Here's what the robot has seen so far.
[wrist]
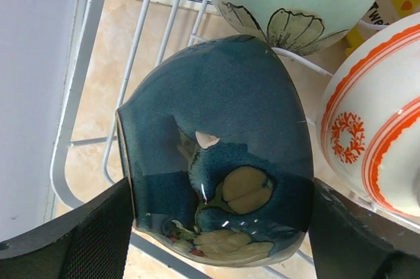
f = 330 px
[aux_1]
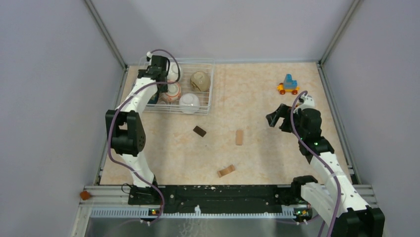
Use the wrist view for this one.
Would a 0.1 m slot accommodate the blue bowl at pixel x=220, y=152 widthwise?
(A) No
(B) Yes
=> B
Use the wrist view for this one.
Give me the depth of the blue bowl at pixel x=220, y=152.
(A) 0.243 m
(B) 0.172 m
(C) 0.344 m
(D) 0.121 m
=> D
